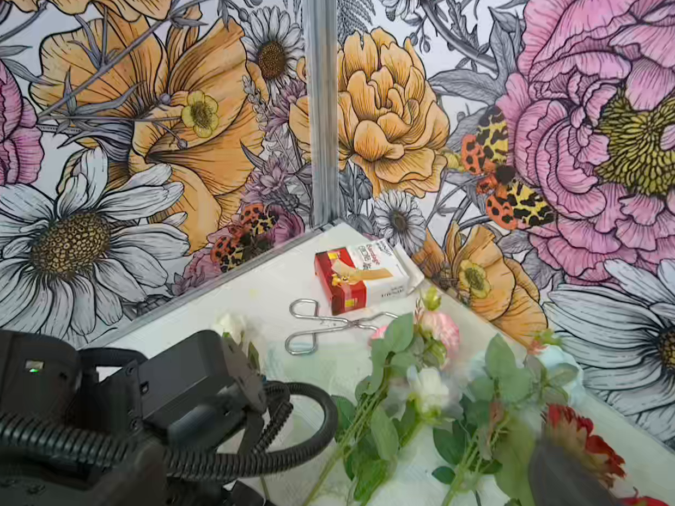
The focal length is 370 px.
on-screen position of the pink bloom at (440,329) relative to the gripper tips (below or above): above
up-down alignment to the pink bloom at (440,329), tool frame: 21.6cm down
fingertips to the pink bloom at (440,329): 40.7cm
